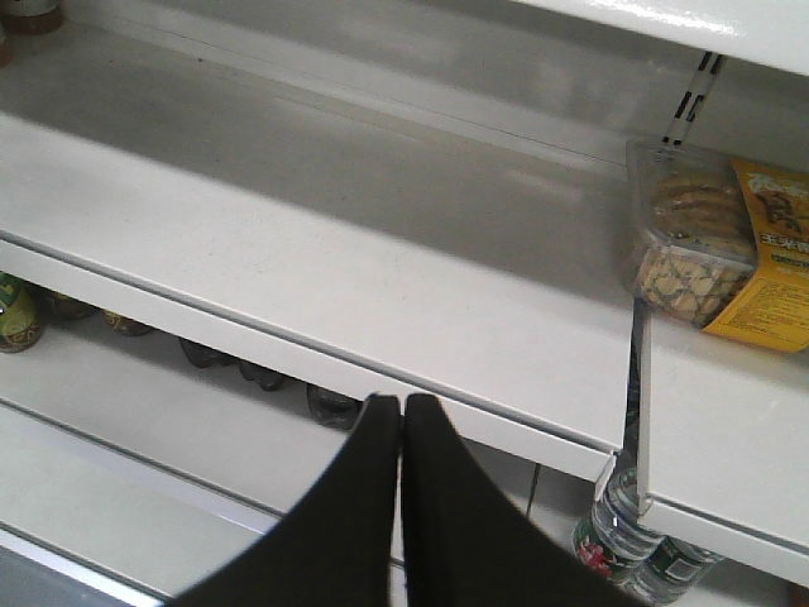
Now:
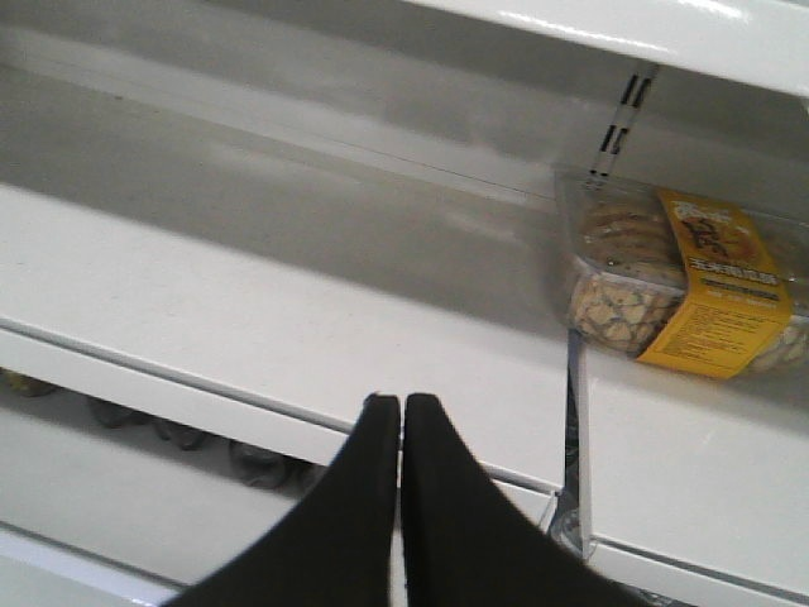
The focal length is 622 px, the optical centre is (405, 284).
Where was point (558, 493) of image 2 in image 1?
[616, 453]
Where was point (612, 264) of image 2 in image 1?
[681, 237]
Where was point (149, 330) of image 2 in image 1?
[241, 286]
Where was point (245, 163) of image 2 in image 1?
[321, 125]
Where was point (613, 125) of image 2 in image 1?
[689, 92]
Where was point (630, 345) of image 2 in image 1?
[696, 316]
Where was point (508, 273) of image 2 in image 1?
[575, 240]
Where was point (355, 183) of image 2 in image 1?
[426, 147]
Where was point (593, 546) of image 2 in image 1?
[649, 503]
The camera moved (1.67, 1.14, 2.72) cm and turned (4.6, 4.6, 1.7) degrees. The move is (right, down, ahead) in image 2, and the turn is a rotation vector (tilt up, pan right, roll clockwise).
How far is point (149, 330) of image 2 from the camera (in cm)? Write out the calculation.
Same point in image 1: (241, 286)
Lens distortion: small
Without the rotation = (241, 286) rotated by (-4.6, -4.6, -1.7) degrees = (186, 343)
Disparity in x = 186 - 149 = 37 px
Pixels from centre = 186 - 405 = -219 px
Depth = (focal length * move right - pixels from centre * move ahead) / disparity = (622 * 1.67 - (-219) * 2.72) / 37 = (1038.74 - (-595.68)) / 37 = 1634.42 / 37 = 44.2 cm
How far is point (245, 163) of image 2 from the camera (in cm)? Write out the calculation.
Same point in image 1: (321, 125)
Lens distortion: small
Without the rotation = (321, 125) rotated by (-4.6, -4.6, -1.7) degrees = (267, 179)
Disparity in x = 267 - 245 = 22 px
Pixels from centre = 267 - 405 = -138 px
Depth = (focal length * move right - pixels from centre * move ahead) / disparity = (622 * 1.67 - (-138) * 2.72) / 22 = (1038.74 - (-375.36)) / 22 = 1414.1 / 22 = 64.3 cm
